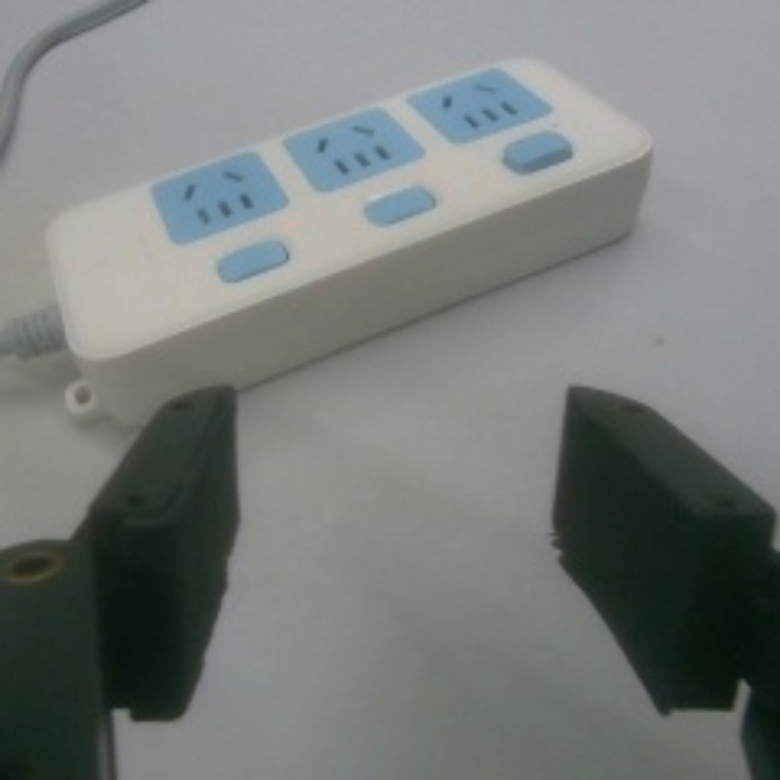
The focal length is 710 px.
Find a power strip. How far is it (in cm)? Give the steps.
Location: (255, 261)
Opposite edges: (65, 329), (640, 130)
Apparent size = √((640 - 65)² + (329 - 130)²) = 608 px
Real size ≈ 16.4 cm
Distance = focal length × real size / apparent size = 710 × 16.4 / 608 = 19.2 cm
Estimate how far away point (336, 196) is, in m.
0.195
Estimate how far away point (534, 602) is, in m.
0.146
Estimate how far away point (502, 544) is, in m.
0.156
